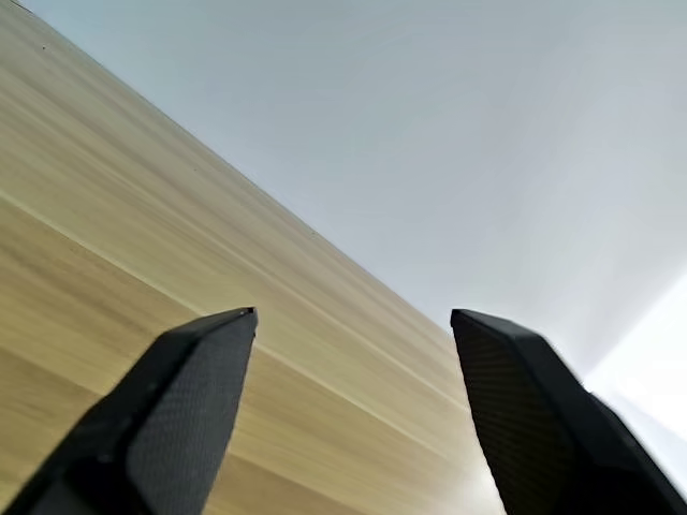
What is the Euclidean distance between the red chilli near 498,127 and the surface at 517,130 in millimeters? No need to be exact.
red chilli not visible
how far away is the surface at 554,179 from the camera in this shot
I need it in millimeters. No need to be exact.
643 millimeters
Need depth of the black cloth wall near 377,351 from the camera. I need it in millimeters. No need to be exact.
can't see any black cloth wall
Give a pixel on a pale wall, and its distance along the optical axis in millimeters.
483,129, 596 millimeters
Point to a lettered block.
lettered block not found
